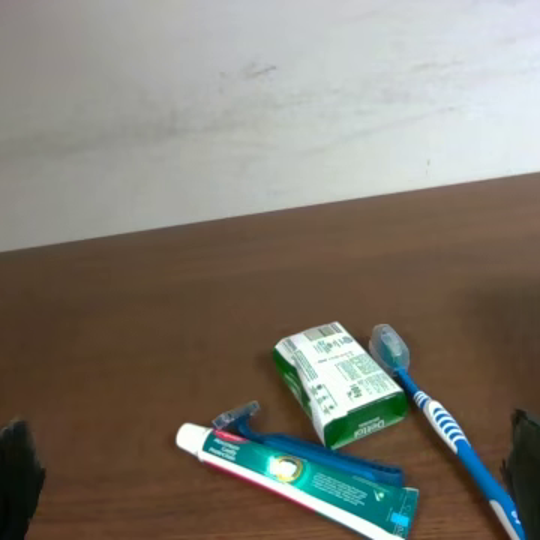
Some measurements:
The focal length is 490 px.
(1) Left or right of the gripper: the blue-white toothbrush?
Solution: right
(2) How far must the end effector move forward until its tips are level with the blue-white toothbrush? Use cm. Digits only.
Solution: 21.3
